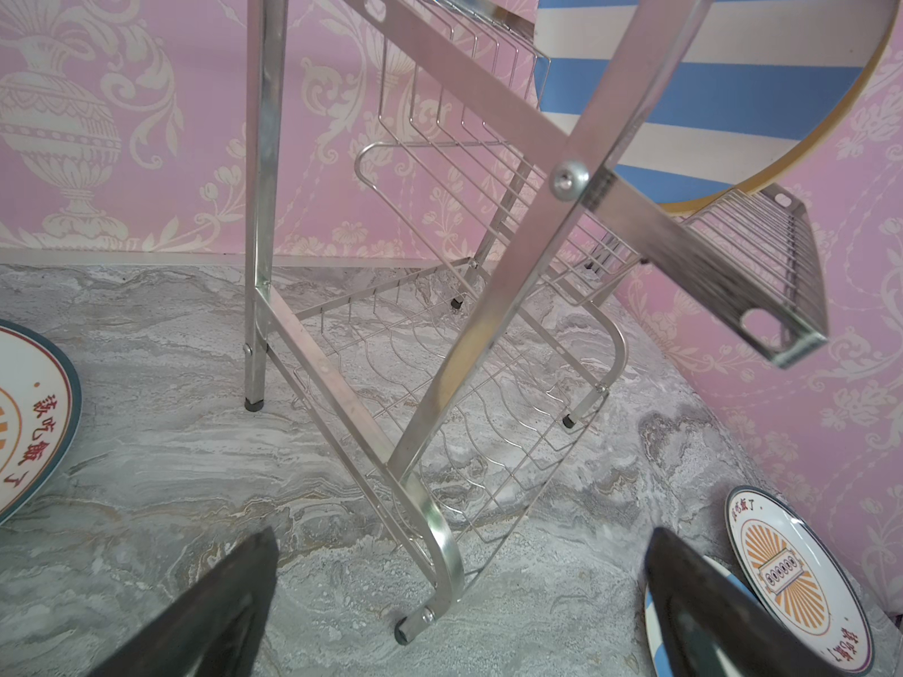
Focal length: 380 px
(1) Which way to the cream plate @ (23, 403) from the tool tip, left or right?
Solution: left
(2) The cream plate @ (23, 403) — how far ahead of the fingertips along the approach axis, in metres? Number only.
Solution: 0.170
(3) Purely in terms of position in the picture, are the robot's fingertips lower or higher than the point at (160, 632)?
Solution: higher
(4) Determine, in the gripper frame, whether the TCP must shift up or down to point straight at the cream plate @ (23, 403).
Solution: down
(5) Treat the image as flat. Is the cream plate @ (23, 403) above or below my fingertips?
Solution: above
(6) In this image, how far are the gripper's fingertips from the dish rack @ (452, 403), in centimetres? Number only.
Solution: 7.7
